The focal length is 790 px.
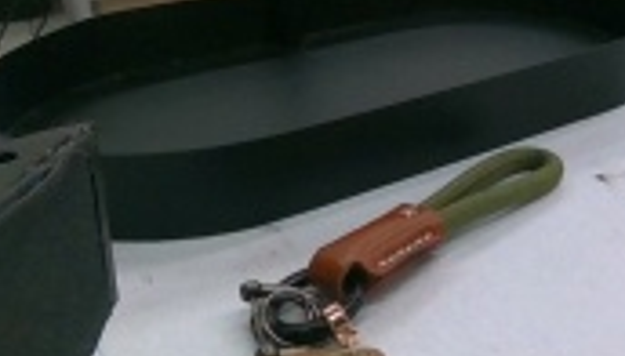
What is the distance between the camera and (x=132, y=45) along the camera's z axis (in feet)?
1.201

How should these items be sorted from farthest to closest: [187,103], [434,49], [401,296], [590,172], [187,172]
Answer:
[434,49], [187,103], [590,172], [187,172], [401,296]

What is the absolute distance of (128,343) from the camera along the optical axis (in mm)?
210

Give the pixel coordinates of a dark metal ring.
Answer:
(285,317)

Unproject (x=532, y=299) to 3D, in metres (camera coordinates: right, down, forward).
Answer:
(0.060, 0.033, 0.212)

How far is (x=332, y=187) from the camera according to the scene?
0.261 m

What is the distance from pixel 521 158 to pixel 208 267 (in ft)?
0.373

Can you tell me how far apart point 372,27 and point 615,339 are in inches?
10.11

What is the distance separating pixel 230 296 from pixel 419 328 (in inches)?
2.11

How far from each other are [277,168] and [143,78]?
14.1cm

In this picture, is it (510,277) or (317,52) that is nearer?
(510,277)

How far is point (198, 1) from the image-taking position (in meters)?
0.374

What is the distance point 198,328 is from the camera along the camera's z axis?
213 mm

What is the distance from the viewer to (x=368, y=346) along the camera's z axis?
0.194 m

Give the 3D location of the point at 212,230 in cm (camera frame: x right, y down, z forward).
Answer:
(-3.0, 1.6, 25.1)

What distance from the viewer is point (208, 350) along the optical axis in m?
0.205

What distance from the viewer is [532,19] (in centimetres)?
41.4

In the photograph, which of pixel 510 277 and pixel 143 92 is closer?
pixel 510 277
